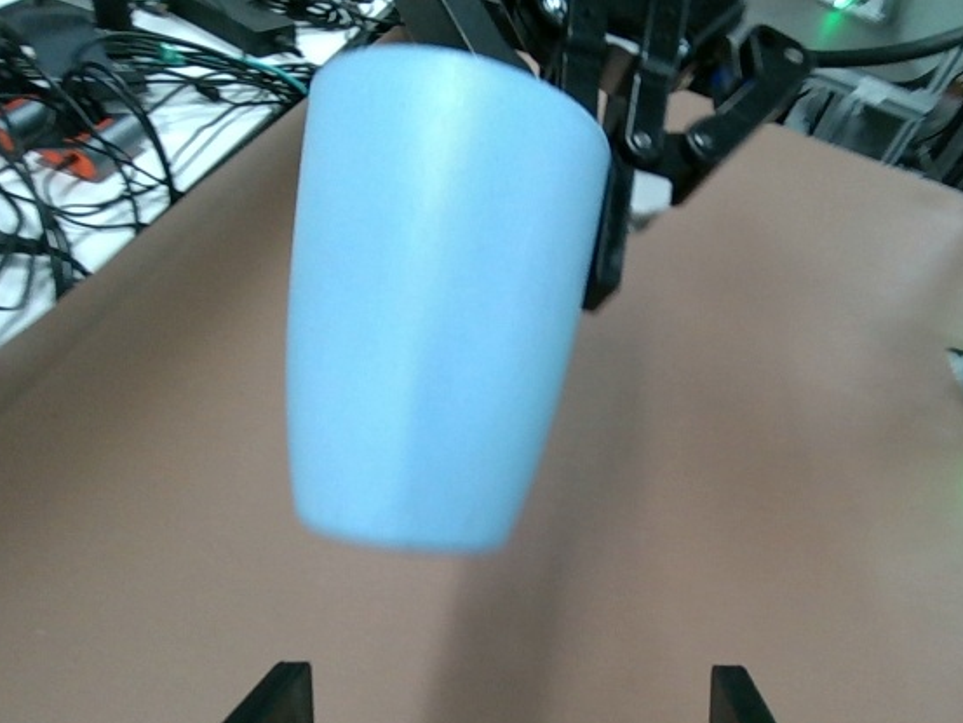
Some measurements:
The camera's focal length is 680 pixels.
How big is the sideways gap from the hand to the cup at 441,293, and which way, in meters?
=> Left 0.013 m
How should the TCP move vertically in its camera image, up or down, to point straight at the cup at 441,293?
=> Up
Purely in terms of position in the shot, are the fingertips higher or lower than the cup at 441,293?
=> Lower
